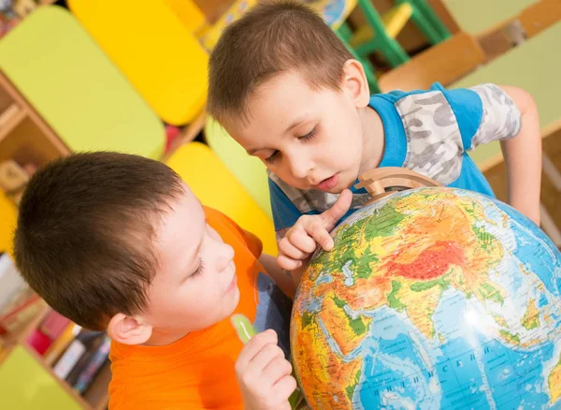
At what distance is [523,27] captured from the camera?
9.65ft

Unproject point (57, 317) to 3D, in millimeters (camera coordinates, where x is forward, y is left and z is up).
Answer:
(2408, 1072, -542)

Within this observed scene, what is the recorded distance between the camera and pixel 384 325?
0.72 m

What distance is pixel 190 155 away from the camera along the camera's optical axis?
2658 mm

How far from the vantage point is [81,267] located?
34.1 inches

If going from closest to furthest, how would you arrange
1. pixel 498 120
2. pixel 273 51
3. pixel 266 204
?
pixel 273 51, pixel 498 120, pixel 266 204

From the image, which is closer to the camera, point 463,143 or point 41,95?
point 463,143

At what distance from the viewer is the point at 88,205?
850 mm

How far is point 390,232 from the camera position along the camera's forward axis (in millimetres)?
778

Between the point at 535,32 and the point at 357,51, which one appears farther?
the point at 357,51

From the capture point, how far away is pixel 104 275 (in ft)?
2.86

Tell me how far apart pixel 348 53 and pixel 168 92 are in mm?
1717

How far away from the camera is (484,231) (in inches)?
29.9

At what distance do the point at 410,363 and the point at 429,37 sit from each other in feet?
13.0

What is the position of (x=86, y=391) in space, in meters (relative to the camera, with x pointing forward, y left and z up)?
(2.51, 0.97, -0.93)

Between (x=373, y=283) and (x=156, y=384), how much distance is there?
564 millimetres

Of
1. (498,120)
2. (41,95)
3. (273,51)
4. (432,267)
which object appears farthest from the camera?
(41,95)

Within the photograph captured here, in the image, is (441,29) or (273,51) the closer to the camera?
(273,51)

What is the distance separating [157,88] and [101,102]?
0.33 m

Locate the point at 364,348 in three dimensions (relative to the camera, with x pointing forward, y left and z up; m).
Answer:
(0.73, -0.12, -0.21)

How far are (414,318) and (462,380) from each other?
10 centimetres

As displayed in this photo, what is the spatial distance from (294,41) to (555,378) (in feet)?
2.66

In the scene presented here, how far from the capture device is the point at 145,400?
40.9 inches
